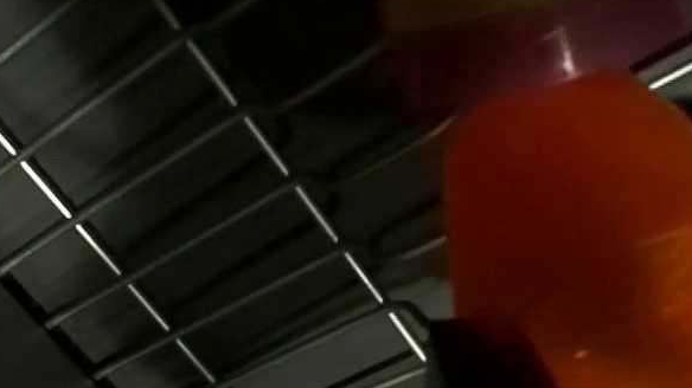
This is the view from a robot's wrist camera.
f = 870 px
Based on this photo, what's the distance between the dish rack at pixel 117,262 and point 217,150, in meters? Number only.
0.069
Is the camera more than 0.1 metres away from point 363,47? Reply YES or NO.
YES
What depth would a depth sensor at the camera report for the dish rack at pixel 117,262, in meters? Number only.
0.347
I'm wondering how far point 257,312 is from point 175,217. Report lengths in meters. Number only.
0.052
